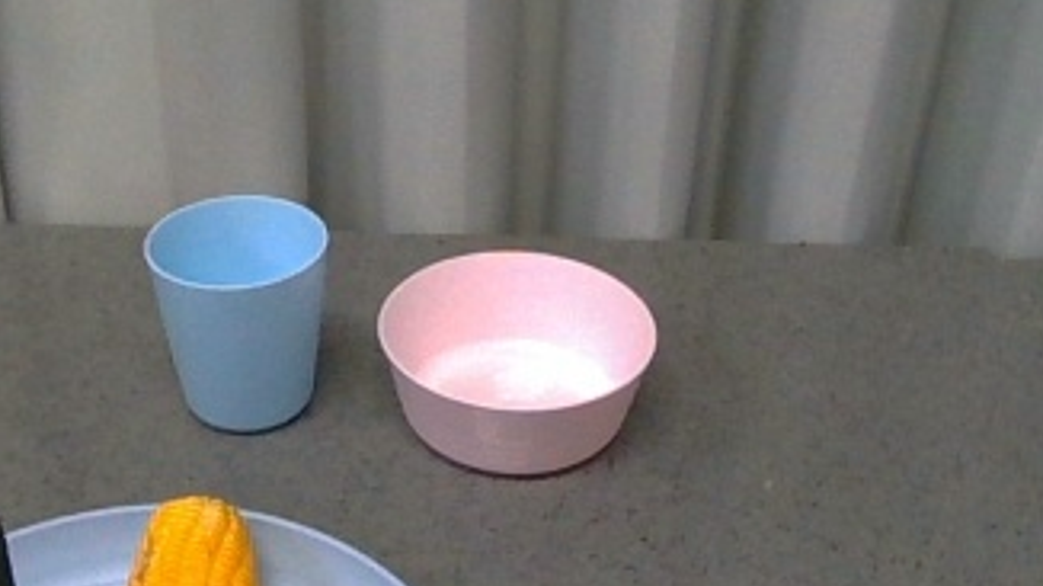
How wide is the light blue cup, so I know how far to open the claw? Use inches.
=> About 2.6 in
